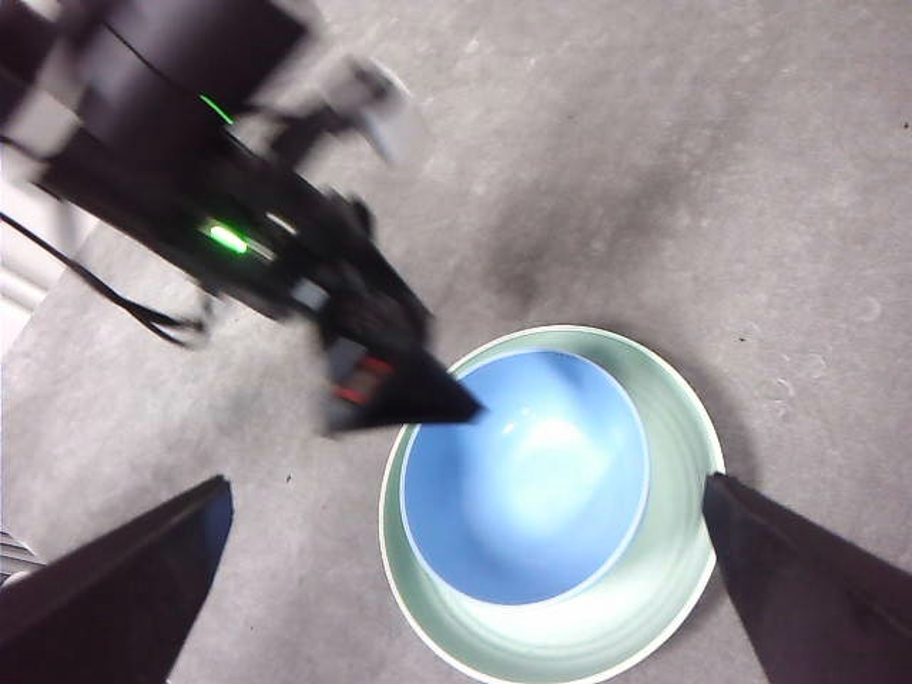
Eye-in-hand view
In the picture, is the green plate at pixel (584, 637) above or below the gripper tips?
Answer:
below
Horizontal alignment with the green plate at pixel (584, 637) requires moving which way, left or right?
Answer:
right
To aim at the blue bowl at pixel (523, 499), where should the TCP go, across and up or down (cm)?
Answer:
3.3 to the right, 15.4 down
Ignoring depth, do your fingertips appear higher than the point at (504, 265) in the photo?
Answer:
no
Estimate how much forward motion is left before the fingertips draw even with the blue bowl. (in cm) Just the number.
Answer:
21.7
